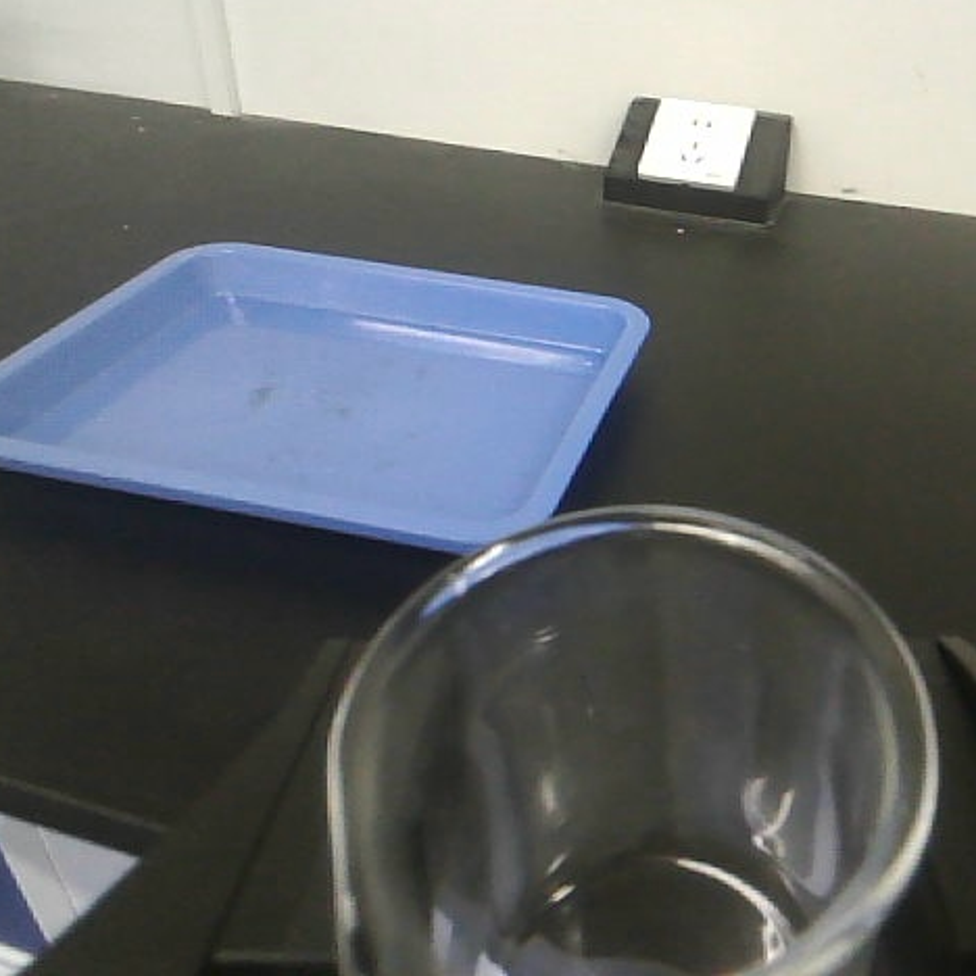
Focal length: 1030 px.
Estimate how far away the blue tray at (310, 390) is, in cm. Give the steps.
Real size ≈ 32.7 cm
Edges: (22, 348), (593, 433)
Apparent size = sqrt((593 - 22)^2 + (433 - 348)^2) = 577 px
Depth = focal length * real size / apparent size = 1030 * 32.7 / 577 = 58.4 cm
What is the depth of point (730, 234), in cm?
85.0
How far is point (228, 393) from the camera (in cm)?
60.3
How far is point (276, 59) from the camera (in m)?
1.027
